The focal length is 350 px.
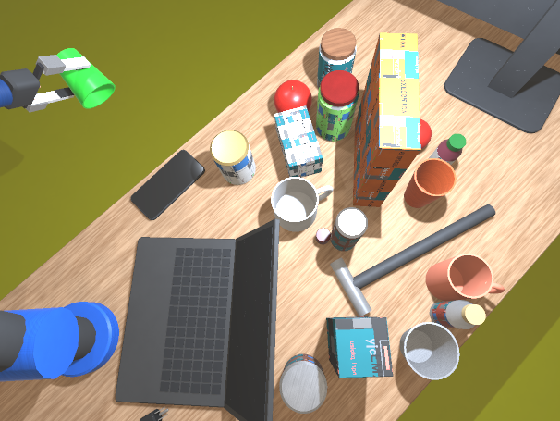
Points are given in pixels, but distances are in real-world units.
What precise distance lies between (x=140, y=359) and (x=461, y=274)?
0.63m

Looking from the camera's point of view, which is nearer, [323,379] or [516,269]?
[323,379]

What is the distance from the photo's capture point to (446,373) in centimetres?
56.1

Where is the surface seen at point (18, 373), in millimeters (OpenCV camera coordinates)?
(-361, 224, 488)

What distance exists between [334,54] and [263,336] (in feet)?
1.72

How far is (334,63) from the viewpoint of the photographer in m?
0.69

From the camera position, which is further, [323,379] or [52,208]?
[52,208]

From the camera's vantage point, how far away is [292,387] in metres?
0.54

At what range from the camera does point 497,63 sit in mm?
788

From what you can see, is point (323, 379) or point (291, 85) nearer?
point (323, 379)

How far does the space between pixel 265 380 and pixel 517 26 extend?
2.491ft

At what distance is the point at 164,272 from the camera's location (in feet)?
2.30

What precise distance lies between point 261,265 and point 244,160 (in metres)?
0.21

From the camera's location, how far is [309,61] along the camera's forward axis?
0.83 m

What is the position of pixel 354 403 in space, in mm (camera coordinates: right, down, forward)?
(132, 343, 625)

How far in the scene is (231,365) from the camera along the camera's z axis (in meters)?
0.62

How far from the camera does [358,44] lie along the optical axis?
83.6cm
